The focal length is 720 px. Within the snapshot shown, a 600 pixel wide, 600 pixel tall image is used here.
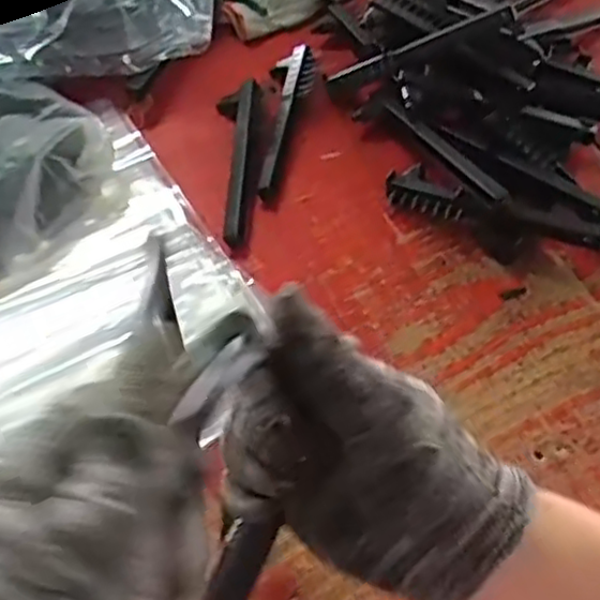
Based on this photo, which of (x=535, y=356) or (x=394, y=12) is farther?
(x=394, y=12)

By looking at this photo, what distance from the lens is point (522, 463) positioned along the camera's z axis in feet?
1.629

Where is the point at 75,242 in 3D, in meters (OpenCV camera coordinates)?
(-0.188, -0.048, 0.614)

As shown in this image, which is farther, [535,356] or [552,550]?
[535,356]

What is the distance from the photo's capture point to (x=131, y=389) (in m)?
0.181

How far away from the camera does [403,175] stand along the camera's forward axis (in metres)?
0.612

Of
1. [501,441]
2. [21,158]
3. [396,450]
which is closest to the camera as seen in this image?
[396,450]

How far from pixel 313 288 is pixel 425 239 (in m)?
0.105

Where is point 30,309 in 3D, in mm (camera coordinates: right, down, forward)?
(-209, 7, 569)

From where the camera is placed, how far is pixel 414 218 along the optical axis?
0.608m

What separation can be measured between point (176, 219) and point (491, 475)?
0.427m

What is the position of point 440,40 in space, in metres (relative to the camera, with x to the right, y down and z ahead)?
(0.134, -0.247, 0.686)

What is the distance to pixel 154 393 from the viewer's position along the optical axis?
18.4 cm

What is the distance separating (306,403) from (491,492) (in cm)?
6.9

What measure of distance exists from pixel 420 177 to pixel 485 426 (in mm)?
227

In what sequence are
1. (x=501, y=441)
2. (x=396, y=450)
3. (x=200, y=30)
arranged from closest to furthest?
(x=396, y=450) < (x=501, y=441) < (x=200, y=30)

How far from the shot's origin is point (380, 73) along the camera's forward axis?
0.678 meters

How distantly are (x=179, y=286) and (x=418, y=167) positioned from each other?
0.227 metres

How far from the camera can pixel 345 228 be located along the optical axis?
0.606 meters

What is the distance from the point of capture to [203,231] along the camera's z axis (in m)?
0.601

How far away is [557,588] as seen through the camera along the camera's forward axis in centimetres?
24.8

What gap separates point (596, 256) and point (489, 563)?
1.322 ft

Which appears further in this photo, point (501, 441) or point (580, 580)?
point (501, 441)
